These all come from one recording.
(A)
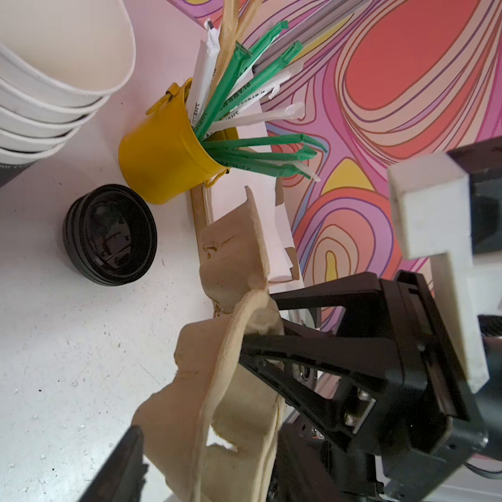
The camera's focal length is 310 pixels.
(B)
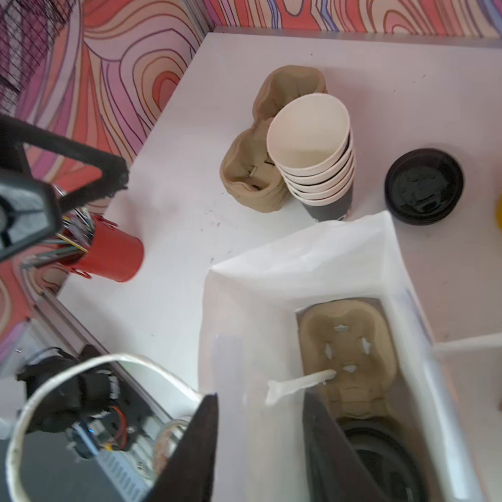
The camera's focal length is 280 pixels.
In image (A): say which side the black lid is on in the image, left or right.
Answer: left
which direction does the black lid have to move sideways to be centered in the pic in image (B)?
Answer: left
